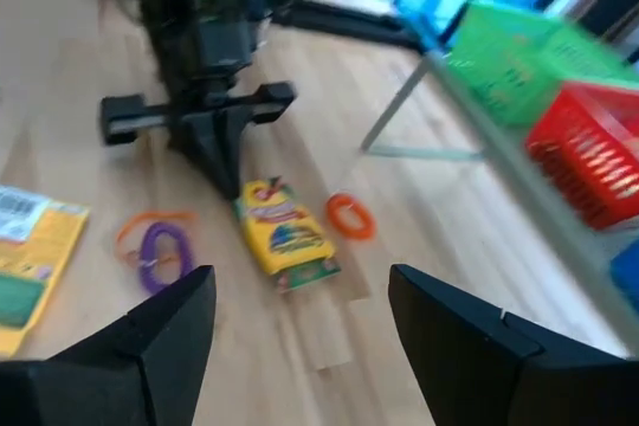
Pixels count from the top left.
Seen from the gripper's frame, the fingertips reach the red basket located at 586,143 by moving 20.9 cm to the right, 0.5 cm up and 17.2 cm forward.
Laterally, the purple coil located at 162,228 lies away from the gripper tips by 9.9 cm to the left.
The approach-axis offset between the TCP and the purple coil located at 162,228 is 17.9 cm.
